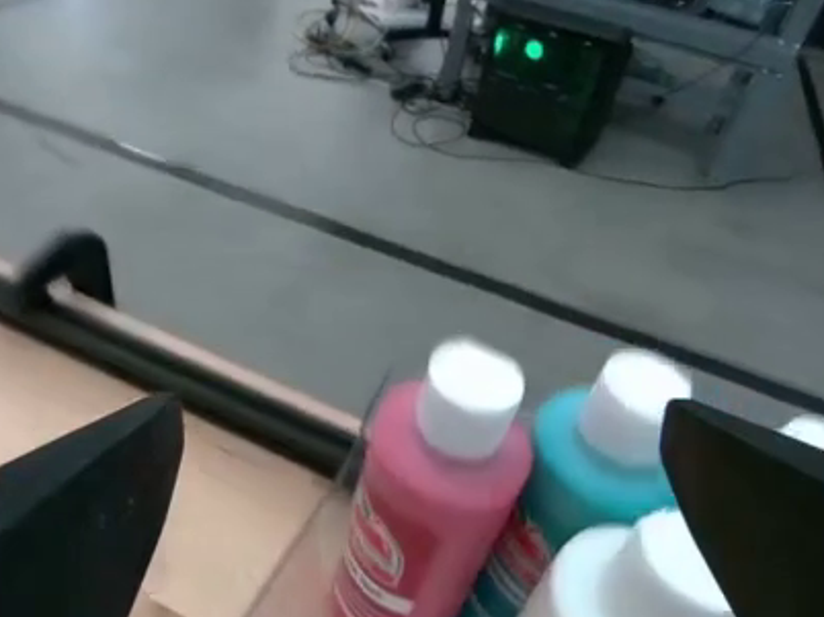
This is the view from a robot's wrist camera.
Which is positioned closer to the gripper's fingertips, the blue bottle at 597,482 or the white bottle at 624,615?
=> the white bottle
Image-space vertical direction needed to move the white bottle at 624,615 onto the white cap at 470,400: up or down?
=> up
Which way in the image should the gripper move, vertically, to back off from the pink-red bottle at 447,468? Reply with up or down.
=> up
